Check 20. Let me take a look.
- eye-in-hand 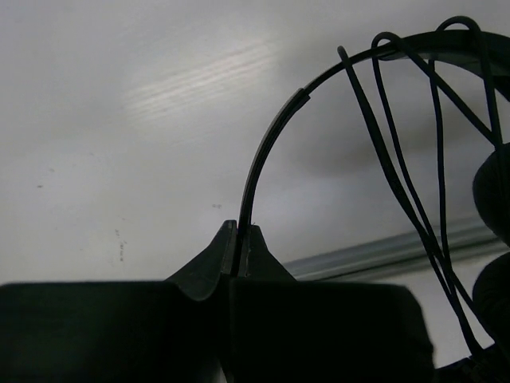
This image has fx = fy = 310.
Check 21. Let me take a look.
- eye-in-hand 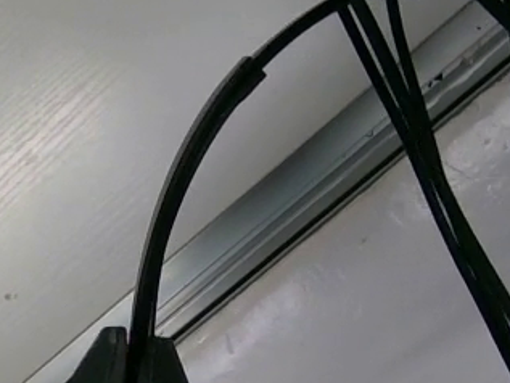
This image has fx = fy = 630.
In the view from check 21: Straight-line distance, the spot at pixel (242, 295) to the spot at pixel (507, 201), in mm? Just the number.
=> 162
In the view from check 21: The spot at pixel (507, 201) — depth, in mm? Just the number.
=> 389
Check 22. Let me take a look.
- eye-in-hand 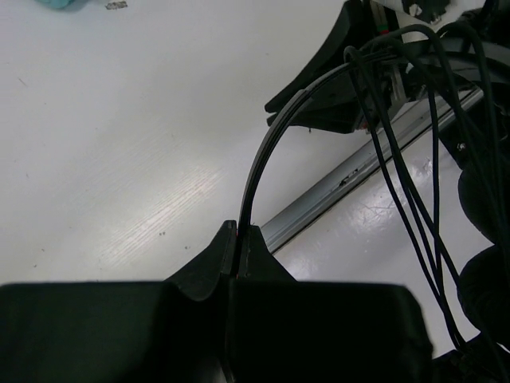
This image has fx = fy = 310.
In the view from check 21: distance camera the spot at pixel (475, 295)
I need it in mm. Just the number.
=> 390
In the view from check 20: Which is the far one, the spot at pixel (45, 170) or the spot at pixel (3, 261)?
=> spot at pixel (3, 261)
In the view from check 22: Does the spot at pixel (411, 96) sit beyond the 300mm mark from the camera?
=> No.
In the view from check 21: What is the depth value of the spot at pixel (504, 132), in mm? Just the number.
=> 385
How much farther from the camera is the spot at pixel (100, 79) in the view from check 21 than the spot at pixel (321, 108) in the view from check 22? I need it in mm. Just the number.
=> 94
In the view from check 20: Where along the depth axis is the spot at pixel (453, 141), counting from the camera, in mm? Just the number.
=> 267
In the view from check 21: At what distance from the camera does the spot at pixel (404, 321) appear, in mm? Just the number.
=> 387
